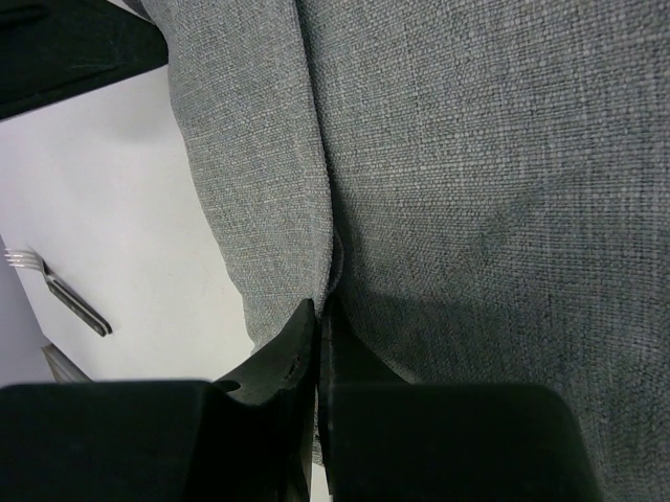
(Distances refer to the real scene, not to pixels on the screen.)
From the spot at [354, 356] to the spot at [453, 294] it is 0.033 m.
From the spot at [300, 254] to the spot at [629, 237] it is 0.091 m.
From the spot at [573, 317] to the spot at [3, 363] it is 0.796 m.
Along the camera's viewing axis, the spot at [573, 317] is 0.091 m out.
